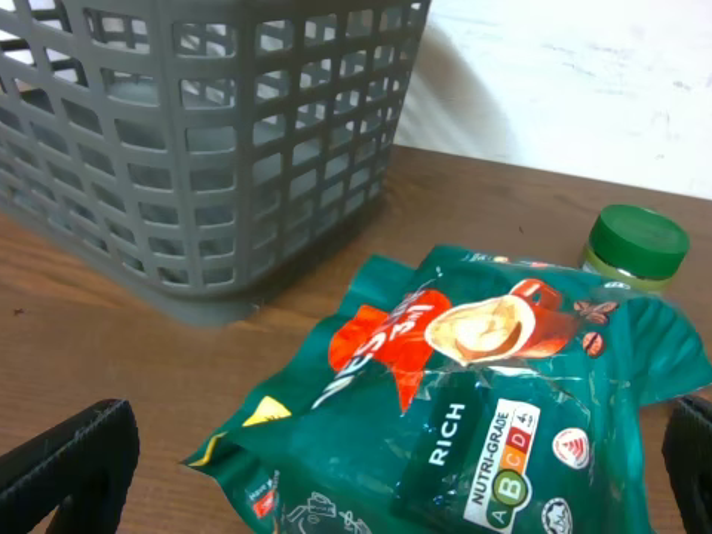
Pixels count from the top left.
- Should someone push the green-lidded bottle at column 640, row 244 rightward, as the camera sees it, to bring it within the gripper's reach?
- No.
- Would cropping away the right half of the photo leave the green-lidded bottle at column 640, row 244 in it?
- No.
